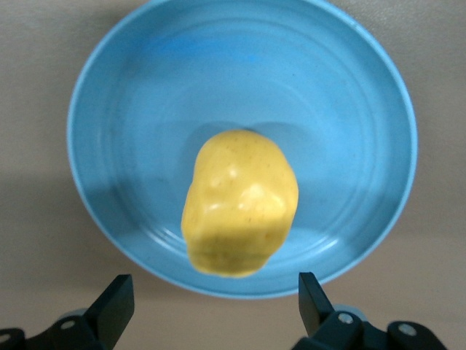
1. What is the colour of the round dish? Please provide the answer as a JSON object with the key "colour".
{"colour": "blue"}
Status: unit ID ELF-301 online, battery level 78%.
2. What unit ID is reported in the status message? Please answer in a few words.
ELF-301
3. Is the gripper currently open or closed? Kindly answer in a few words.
It is open.
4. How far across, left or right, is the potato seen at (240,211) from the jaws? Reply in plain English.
Around 0.5 inches to the right.
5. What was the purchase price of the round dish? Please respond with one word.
Unknown
